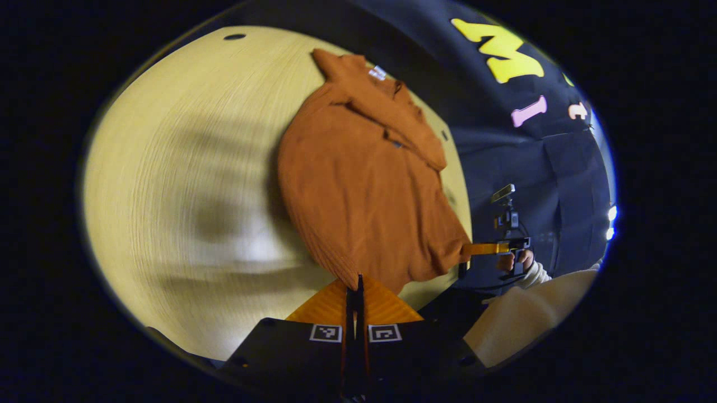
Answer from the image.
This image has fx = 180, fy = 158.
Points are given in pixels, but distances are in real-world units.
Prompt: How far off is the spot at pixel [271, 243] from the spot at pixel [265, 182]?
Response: 6.7 cm.

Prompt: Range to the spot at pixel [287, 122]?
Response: 18.3 cm.

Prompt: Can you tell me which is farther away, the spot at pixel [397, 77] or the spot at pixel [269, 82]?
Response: The spot at pixel [397, 77].

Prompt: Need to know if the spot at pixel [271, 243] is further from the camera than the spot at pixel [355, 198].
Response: No.

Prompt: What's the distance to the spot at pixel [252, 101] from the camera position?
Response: 15.3 cm.

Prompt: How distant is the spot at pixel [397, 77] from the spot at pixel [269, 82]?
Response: 44.5 cm.

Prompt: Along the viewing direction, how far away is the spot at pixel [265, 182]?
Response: 15.9 cm.

